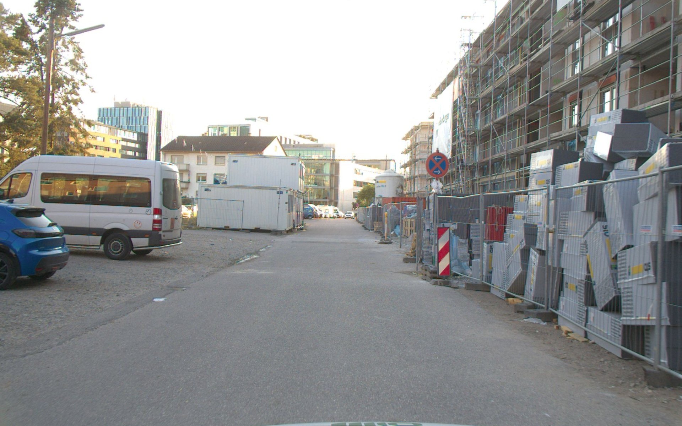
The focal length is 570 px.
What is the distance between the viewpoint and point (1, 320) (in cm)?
750

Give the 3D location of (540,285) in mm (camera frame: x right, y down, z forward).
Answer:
(3172, 1196, 9397)

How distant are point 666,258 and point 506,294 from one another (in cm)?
567

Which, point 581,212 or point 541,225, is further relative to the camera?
point 541,225

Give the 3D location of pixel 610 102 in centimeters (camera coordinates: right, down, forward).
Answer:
(997, -388, 2167)

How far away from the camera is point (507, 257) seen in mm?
10944

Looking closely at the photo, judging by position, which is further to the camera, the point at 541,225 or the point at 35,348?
the point at 541,225

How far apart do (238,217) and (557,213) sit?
3179 centimetres

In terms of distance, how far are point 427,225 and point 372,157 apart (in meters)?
39.8

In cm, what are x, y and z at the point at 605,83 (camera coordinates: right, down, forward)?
(997, -461, 2208)

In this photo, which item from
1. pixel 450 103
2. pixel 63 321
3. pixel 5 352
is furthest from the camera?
pixel 450 103

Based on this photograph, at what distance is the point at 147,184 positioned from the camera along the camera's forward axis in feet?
50.3

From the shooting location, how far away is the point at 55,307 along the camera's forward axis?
8605mm

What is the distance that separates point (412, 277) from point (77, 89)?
42.6 m

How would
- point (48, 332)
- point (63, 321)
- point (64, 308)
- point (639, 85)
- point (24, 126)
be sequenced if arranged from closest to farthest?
point (48, 332) → point (63, 321) → point (64, 308) → point (639, 85) → point (24, 126)

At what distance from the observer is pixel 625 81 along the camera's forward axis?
20575 mm

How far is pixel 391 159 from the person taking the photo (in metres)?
57.0

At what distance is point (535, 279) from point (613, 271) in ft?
9.09

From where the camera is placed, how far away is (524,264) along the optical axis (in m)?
9.93

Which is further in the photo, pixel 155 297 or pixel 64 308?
pixel 155 297

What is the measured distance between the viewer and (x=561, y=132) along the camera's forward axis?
77.7 ft

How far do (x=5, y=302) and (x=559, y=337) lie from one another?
318 inches

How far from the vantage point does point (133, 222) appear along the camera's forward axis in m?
15.3
